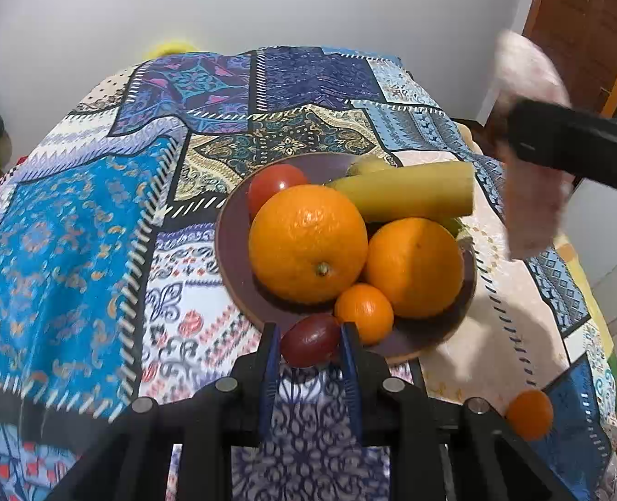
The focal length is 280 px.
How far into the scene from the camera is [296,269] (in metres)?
0.139

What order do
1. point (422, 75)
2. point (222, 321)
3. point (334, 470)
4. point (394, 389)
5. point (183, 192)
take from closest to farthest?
point (394, 389) < point (334, 470) < point (222, 321) < point (183, 192) < point (422, 75)

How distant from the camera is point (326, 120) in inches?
13.41

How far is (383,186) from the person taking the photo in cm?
17.5

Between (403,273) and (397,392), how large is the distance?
0.286ft

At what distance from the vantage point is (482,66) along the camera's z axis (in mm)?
1367

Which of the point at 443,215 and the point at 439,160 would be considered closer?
the point at 443,215

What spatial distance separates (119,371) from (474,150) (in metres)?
0.567

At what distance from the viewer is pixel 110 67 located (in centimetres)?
75.7

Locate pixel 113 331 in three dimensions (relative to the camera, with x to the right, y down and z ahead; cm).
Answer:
(-12.7, 5.1, 14.6)

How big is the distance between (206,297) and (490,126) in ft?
7.955

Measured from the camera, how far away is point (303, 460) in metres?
0.118

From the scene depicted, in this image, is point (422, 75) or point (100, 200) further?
point (422, 75)

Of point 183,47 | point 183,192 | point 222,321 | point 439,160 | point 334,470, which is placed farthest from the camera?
point 183,47

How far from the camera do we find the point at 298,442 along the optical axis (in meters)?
0.125

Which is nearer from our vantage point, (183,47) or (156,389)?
(156,389)

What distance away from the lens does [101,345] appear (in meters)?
0.141

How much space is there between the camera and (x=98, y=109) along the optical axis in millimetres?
284

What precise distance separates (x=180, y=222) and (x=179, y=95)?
0.232 meters

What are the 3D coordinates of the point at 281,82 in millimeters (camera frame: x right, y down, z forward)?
(-45, -275, 401)

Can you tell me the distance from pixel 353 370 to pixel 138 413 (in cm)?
6.8

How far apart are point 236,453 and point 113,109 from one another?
41.8cm

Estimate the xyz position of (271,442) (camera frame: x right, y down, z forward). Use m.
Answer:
(-0.020, 0.101, 0.123)
